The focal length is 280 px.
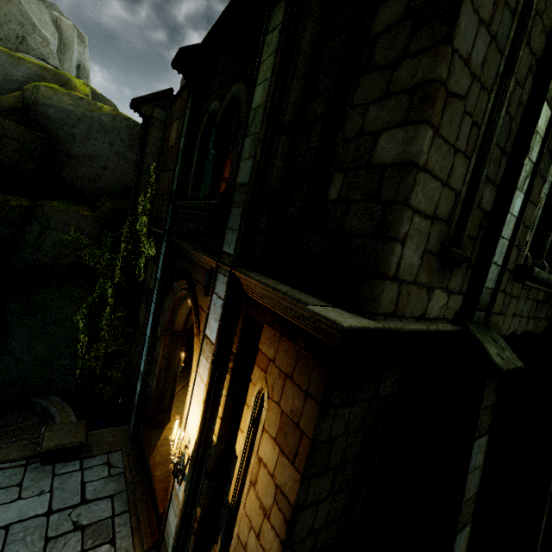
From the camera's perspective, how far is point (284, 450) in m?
3.07

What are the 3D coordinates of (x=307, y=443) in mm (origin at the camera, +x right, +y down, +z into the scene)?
(321, 1711, 2814)

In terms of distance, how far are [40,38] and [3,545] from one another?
23374 millimetres

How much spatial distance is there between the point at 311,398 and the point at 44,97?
48.2 feet

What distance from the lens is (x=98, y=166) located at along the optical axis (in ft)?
38.3

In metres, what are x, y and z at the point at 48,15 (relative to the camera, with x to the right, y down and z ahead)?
(-14.68, -16.85, 17.83)

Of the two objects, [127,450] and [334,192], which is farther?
[127,450]

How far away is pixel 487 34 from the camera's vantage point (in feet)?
7.60

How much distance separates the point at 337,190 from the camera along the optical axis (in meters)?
2.80

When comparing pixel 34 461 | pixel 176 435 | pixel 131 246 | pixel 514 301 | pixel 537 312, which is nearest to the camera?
pixel 514 301

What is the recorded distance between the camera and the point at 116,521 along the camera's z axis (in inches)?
215

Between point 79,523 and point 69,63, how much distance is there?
91.3 ft

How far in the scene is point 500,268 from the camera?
3359 millimetres

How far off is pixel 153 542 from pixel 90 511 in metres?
1.57

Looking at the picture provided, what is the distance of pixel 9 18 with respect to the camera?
1494 centimetres

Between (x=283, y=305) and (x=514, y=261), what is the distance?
3.04 m

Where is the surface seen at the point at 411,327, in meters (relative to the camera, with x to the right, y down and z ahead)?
(1.23, 0.46, 2.49)

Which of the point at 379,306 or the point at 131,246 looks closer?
the point at 379,306

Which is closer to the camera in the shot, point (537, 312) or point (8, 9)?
point (537, 312)

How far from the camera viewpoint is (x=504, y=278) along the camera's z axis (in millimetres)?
3416

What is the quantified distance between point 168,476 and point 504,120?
789 centimetres

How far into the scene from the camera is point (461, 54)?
2184mm

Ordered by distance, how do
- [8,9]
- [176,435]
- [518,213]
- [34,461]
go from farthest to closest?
[8,9] > [34,461] > [176,435] > [518,213]
